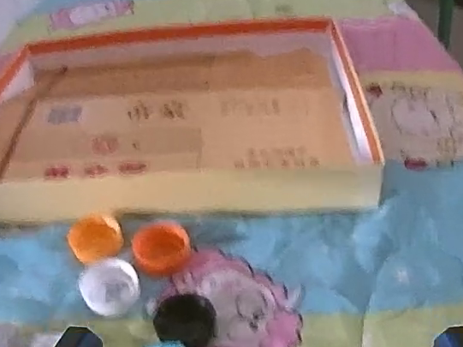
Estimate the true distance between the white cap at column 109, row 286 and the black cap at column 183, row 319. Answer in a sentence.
Going straight from the white cap at column 109, row 286 to the black cap at column 183, row 319 covers 51 millimetres.
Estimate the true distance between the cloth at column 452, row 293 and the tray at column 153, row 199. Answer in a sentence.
Going straight from the cloth to the tray covers 175 millimetres.
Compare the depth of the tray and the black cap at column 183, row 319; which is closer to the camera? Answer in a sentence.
In the depth comparison of the tray and the black cap at column 183, row 319, the closer one is the black cap.
